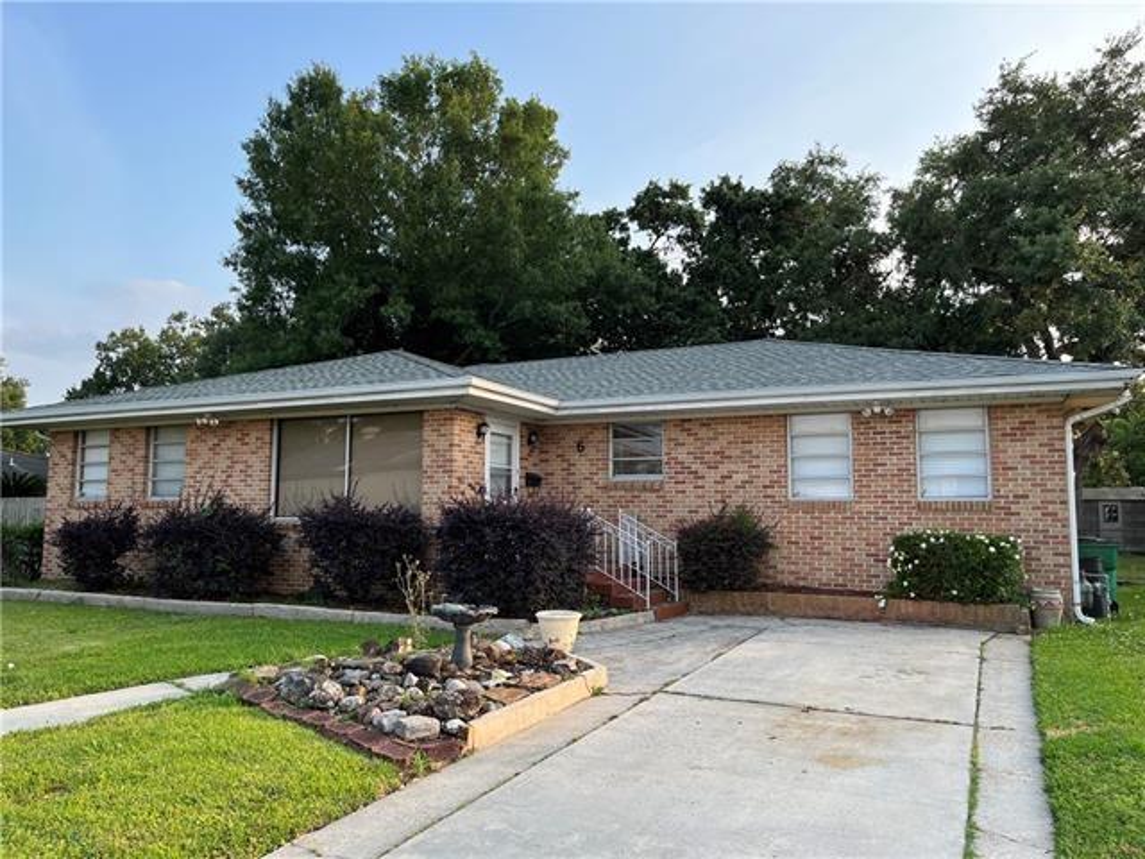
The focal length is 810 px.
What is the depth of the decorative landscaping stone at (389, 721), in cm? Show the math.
Endpoints: (371, 723), (407, 716)
Real span ≈ 21.9 cm
Apparent span = √((407 − 371)² + (723 − 716)²) = 37 px
Depth = focal length × real span ÷ apparent span = 810 × 21.9 ÷ 37 = 479.4 cm
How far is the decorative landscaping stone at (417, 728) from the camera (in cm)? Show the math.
Endpoints: (394, 728), (441, 728)
Real span ≈ 27.4 cm
Apparent span = 441 − 394 = 47 px
Depth = focal length × real span ÷ apparent span = 810 × 27.4 ÷ 47 = 472.2 cm
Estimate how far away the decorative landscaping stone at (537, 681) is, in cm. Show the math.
Endpoints: (518, 680), (562, 679)
Real span ≈ 31.7 cm
Apparent span = √((562 − 518)² + (680 − 679)²) = 44 px
Depth = focal length × real span ÷ apparent span = 810 × 31.7 ÷ 44 = 583.6 cm
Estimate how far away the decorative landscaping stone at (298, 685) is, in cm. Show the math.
Endpoints: (279, 677), (313, 690)
Real span ≈ 24.2 cm
Apparent span = √((313 − 279)² + (690 − 677)²) = 36 px
Depth = focal length × real span ÷ apparent span = 810 × 24.2 ÷ 36 = 544.5 cm
